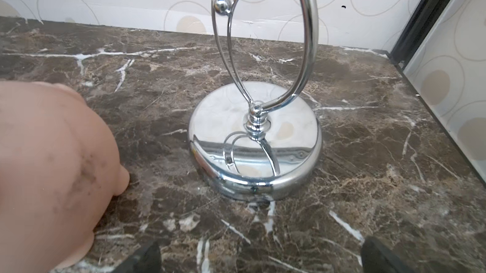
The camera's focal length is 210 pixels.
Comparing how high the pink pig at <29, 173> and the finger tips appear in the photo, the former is higher.
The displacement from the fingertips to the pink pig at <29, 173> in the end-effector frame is 11 centimetres to the left, 3 centimetres up and 1 centimetre forward.
